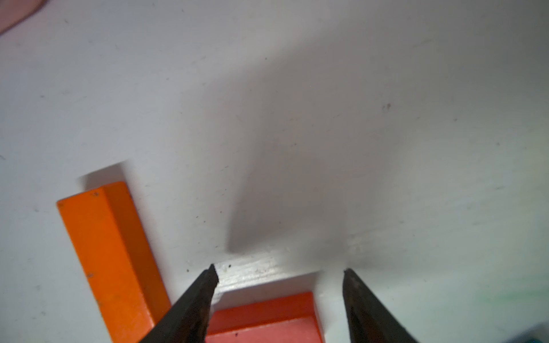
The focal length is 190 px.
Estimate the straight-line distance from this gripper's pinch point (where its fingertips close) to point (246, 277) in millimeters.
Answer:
24

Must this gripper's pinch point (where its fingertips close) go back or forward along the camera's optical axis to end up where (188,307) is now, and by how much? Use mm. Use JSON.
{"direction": "back", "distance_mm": 22}

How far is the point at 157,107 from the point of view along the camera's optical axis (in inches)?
3.94

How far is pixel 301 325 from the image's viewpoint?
0.315 ft

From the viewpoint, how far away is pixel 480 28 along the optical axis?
85mm

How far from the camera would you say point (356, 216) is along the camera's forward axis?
0.330 ft

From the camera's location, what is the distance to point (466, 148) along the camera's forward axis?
91 millimetres

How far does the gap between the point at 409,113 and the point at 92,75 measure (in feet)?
0.528

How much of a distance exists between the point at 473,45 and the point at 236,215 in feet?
0.441

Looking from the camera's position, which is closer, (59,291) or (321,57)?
(321,57)

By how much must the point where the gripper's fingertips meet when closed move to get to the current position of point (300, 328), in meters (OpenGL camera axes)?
(0.013, -0.023, -0.001)

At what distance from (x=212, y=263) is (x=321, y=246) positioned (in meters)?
0.063

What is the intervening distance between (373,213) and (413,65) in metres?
0.068

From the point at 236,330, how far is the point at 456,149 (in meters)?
0.139

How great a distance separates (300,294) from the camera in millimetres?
109

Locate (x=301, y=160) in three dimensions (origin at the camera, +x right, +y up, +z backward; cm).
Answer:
(1.4, 0.5, -9.9)

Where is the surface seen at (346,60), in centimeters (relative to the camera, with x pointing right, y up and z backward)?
(3.4, 4.8, -9.1)

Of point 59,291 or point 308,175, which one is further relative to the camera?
point 59,291

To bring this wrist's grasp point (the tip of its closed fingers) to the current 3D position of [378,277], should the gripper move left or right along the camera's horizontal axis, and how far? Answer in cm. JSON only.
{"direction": "right", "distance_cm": 5.6}

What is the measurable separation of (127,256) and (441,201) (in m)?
0.163

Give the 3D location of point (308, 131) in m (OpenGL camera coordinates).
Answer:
(0.017, 0.018, -0.097)

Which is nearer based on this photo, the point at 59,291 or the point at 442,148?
the point at 442,148

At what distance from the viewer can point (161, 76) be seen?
9.8cm

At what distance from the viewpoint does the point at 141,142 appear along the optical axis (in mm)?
104

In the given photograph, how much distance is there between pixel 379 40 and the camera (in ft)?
0.290
